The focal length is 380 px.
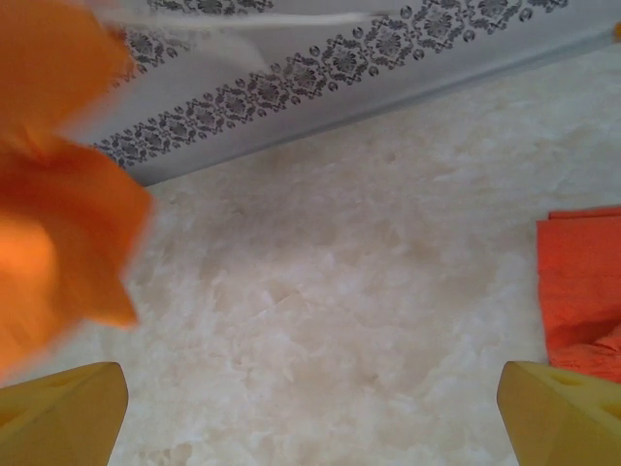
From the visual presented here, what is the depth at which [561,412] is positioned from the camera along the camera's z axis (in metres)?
0.073

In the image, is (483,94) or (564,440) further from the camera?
(483,94)

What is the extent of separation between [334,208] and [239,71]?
9.46 inches

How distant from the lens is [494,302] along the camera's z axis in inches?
12.60

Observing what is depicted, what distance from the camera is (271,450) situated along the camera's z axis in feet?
1.125

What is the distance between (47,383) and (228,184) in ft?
1.756

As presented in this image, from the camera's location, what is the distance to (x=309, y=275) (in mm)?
429

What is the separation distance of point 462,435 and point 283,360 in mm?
176

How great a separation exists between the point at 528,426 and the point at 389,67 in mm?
490

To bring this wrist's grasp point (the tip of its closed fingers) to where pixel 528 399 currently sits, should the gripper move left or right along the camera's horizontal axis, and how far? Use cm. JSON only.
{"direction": "right", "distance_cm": 4.7}

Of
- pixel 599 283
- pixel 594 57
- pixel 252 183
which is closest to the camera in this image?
pixel 599 283

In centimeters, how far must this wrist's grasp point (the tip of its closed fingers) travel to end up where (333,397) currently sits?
27.2

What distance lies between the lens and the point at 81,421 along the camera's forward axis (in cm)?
7.7

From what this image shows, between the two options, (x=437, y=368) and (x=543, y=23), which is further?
(x=543, y=23)

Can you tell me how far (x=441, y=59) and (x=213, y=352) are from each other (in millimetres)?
451

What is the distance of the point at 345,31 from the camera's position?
1.519 ft

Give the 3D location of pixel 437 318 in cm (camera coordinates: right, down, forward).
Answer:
(11.1, 7.2, 33.5)

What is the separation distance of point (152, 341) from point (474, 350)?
387mm

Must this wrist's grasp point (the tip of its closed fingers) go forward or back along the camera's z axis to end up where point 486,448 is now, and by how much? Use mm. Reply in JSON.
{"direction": "forward", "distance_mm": 177}

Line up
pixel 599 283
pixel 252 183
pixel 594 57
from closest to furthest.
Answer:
pixel 599 283 → pixel 594 57 → pixel 252 183

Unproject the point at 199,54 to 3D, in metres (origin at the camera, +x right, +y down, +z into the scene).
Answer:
(-0.150, -0.246, 0.511)

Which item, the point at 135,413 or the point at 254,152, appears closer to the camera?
the point at 135,413

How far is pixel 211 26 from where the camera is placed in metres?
0.476

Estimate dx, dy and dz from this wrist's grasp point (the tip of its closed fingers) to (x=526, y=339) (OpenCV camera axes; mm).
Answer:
(167, 44, 201)

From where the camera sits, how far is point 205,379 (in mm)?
420

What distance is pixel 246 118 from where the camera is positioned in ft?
1.945

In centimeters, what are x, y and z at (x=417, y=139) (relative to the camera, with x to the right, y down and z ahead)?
(12.9, -11.8, 45.9)
